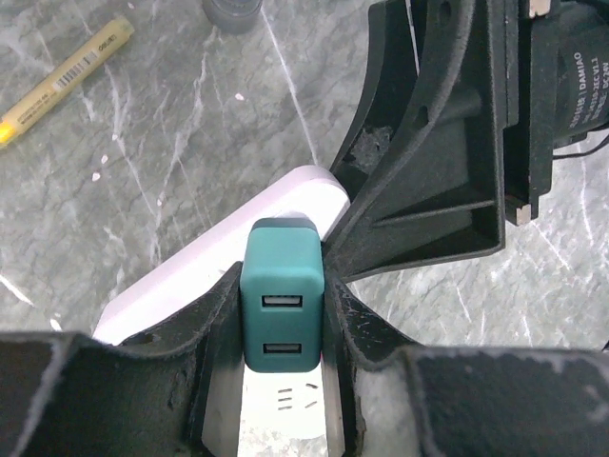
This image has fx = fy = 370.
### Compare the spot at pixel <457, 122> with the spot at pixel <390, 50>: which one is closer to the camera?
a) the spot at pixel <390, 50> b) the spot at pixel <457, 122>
b

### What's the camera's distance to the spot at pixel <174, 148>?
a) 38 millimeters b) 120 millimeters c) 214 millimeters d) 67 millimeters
c

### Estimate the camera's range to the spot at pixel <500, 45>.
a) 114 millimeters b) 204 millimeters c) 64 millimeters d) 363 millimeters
a

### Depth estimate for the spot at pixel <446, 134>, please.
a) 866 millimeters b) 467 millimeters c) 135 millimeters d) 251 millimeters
c

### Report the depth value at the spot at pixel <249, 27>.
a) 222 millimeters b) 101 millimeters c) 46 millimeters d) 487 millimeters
a

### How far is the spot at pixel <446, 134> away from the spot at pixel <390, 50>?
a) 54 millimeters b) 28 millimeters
a

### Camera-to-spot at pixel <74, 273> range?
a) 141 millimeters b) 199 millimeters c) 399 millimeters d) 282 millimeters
b

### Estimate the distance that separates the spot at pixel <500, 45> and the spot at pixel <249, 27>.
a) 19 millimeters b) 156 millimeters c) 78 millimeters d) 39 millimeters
b

